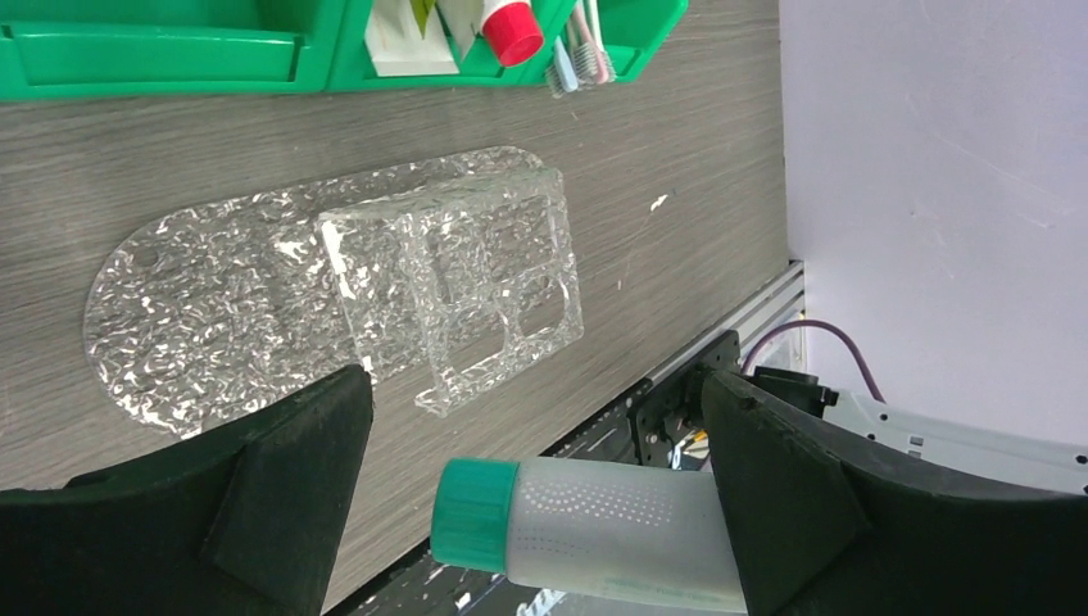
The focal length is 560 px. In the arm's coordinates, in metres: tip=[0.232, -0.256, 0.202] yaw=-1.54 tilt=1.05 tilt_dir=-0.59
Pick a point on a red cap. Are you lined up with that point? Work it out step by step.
Red cap: pixel (511, 28)
Going straight down, the gripper lands at: (276, 323)
Offset right in the picture ≈ 0.092 m
Offset up in the picture ≈ 0.147 m
Picture right, in the arm's axes = (cos(yaw), sin(yaw)) = (cos(-1.54), sin(-1.54)) = (0.031, -1.000)
Picture up, in the arm's axes = (-sin(yaw), cos(yaw)) = (1.000, 0.031)
Move = offset right × picture right + offset up × picture up = 0.092 × (0.031, -1.000) + 0.147 × (1.000, 0.031) = (0.150, -0.087) m
New position = tip + move = (0.232, -0.256) + (0.150, -0.087) = (0.382, -0.343) m
Length of the move = √(0.150² + (-0.087)²) = 0.173 m
Lined up (within 0.02 m)? 0.173 ≥ 0.02, so no
